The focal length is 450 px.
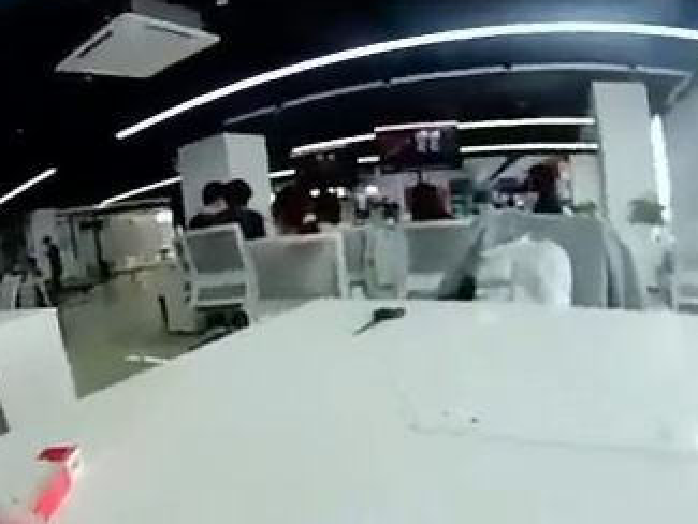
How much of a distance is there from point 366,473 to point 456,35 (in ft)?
13.709

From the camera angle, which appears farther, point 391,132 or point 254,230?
point 391,132

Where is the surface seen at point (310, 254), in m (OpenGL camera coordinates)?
(-0.166, 0.033, -1.989)

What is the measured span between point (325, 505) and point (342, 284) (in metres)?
1.693

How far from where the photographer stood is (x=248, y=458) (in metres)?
0.376

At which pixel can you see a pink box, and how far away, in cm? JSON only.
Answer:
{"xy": [52, 484], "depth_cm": 28.3}

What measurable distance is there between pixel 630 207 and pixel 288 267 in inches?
112.14

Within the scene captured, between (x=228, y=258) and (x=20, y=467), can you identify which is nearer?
(x=20, y=467)

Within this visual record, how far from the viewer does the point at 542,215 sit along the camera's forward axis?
1.452m

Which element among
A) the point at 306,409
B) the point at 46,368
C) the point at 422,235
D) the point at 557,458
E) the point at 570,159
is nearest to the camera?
the point at 557,458

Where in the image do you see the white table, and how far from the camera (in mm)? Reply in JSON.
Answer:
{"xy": [447, 396], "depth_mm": 492}

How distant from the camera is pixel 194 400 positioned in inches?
20.95

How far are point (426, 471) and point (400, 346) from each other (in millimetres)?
368

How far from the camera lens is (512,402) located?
1.501 ft

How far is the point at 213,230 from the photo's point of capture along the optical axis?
271.8cm

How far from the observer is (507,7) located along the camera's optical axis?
3290 millimetres

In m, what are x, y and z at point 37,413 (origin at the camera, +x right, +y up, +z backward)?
(-1.339, -0.602, -1.549)

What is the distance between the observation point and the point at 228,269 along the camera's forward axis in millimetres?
2738

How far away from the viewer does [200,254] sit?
9.152 ft
